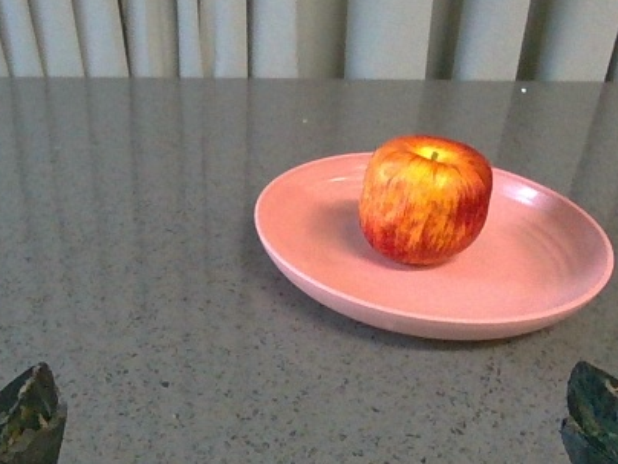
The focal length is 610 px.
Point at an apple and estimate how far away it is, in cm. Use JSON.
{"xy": [426, 199], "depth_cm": 30.7}
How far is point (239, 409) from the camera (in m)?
0.253
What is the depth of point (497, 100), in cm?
65.5
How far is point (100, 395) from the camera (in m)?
0.260
